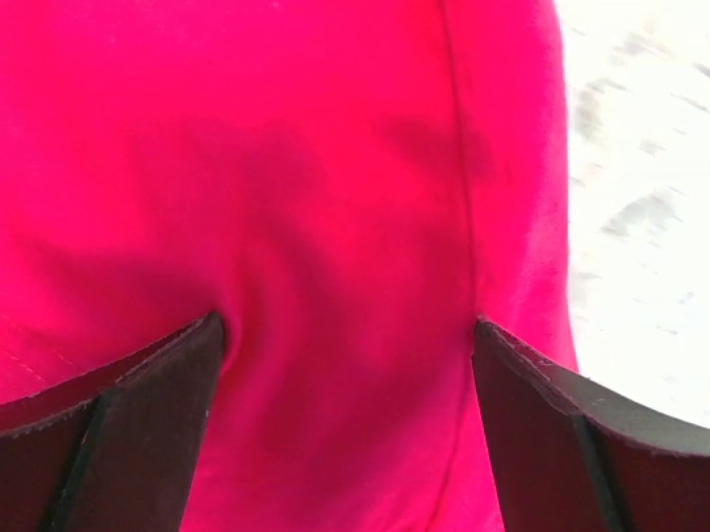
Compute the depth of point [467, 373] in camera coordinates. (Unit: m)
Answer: 0.184 m
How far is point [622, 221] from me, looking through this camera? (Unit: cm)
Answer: 20.2 cm
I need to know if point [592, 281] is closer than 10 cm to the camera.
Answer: no
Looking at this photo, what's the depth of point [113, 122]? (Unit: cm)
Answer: 13.3 cm
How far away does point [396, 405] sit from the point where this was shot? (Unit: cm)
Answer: 17.7 cm
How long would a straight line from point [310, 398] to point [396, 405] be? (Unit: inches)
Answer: 1.2 in
